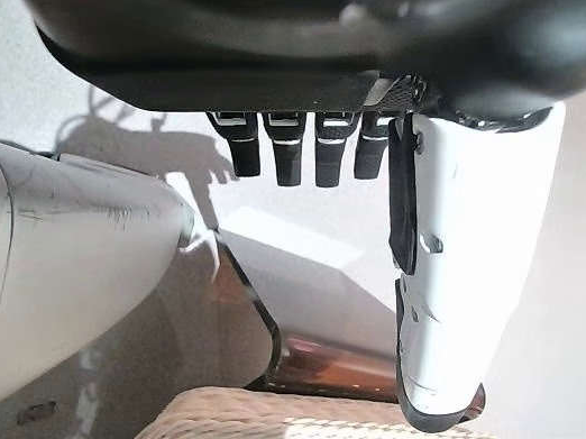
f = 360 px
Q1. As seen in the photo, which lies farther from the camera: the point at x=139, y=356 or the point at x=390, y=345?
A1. the point at x=139, y=356

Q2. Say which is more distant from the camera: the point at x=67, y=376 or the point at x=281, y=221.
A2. the point at x=281, y=221

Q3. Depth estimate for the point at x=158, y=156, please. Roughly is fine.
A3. ~49 centimetres

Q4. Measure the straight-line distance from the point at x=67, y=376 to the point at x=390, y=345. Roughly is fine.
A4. ~39 centimetres

